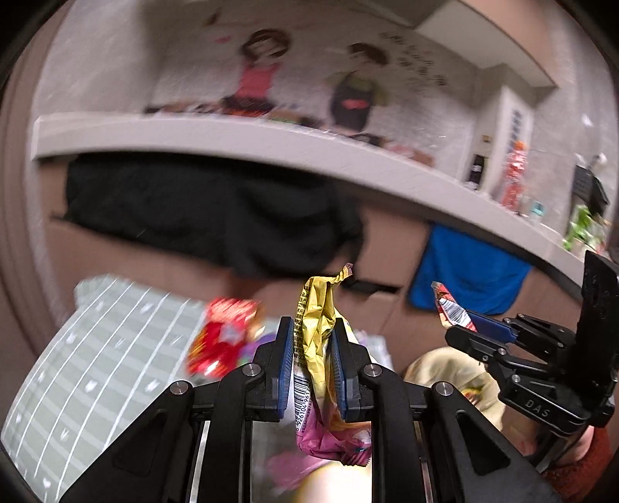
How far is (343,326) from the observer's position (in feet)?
0.356

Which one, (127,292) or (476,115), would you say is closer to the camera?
(127,292)

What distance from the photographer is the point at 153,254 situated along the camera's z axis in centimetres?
38.6

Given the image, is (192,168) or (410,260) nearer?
(192,168)

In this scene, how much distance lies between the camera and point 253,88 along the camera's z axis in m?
0.710

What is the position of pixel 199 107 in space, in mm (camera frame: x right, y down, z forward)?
(-441, -614, 727)

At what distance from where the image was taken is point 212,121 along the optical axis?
0.887 ft

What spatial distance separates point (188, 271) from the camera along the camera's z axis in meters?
0.402

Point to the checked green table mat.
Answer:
(96, 348)

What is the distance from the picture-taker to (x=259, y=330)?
0.395m

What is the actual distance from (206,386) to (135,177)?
0.400 metres

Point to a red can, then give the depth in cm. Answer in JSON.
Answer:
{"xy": [217, 344], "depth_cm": 29.3}

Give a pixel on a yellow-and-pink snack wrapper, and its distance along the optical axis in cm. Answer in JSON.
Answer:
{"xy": [317, 348], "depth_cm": 9.9}

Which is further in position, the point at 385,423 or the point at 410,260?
the point at 410,260

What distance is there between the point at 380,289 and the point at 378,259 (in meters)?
0.064

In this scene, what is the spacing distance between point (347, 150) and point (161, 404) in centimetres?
32.6

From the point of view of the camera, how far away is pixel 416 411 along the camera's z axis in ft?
0.209

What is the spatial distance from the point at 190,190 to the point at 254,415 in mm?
346

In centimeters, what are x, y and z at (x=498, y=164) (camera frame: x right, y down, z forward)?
(69.4, -35.8, 62.1)

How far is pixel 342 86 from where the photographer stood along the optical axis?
28.16 inches
